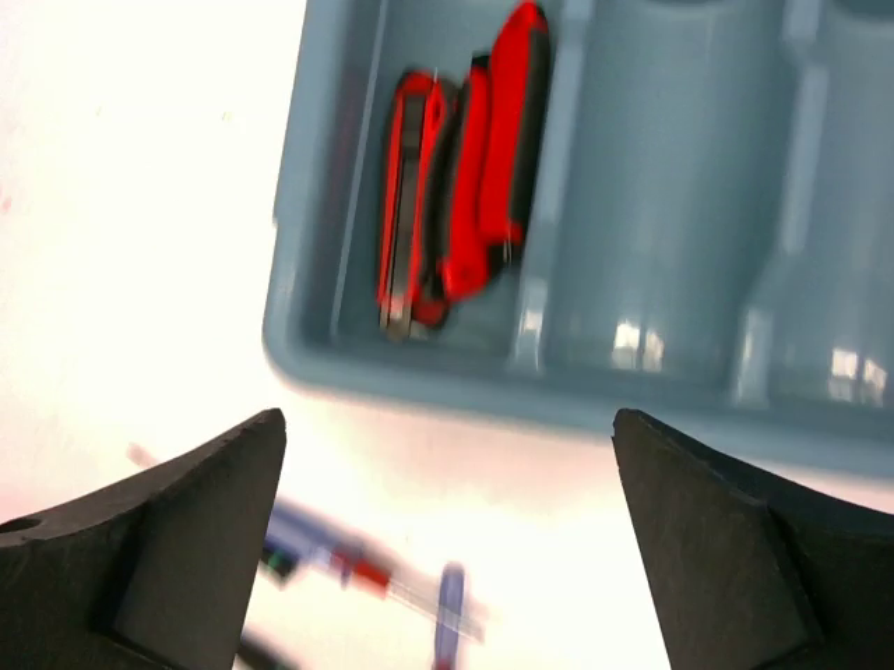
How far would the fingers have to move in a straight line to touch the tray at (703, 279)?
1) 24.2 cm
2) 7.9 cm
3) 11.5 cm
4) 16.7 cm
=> 1
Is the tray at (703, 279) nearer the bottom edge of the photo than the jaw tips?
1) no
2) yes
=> 1
